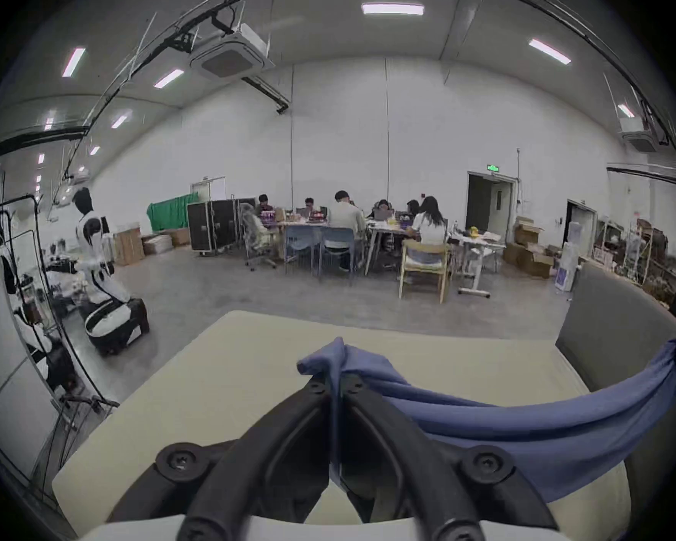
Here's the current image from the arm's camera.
Pixel (x=287, y=324) sits 1.1 meters from the camera.
The distance between the camera and pixel (x=408, y=249) comes out to 2.5 meters.
Pixel (x=448, y=208) is at a depth of 4.9 meters.
The actual distance between pixel (x=487, y=273) and pixel (x=222, y=300) is close to 4.5 meters.
The distance from the camera to pixel (x=222, y=300) is 2.5 meters.
Of pixel (x=164, y=162) and pixel (x=278, y=247), the camera is closer to pixel (x=278, y=247).
